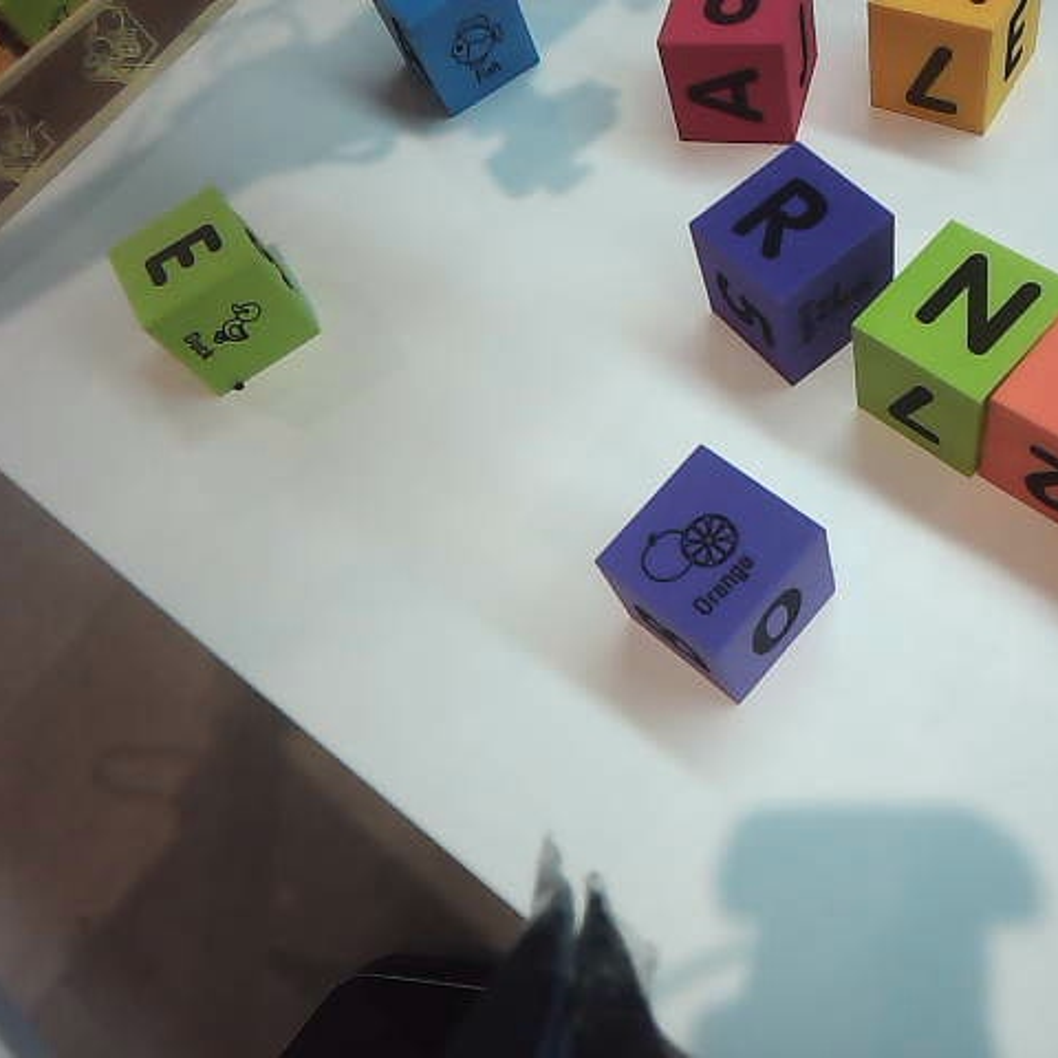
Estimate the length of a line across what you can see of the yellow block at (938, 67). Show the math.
Real size ≈ 6.3 cm
Edges: (869, 67), (1026, 67)
Size in the image = 1026 − 869 = 157 px
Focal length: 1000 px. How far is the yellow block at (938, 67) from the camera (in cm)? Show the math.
Distance from the camera = focal length × real size ÷ size in the image = 1000 × 6.3 ÷ 157 = 40.1 cm
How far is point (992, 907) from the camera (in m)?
0.298
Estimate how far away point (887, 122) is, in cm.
42.5
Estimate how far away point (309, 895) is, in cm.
113.0
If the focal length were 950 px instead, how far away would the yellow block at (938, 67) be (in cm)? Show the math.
Distance from the camera = focal length × real size ÷ size in the image = 950 × 6.3 ÷ 157 = 38.1 cm
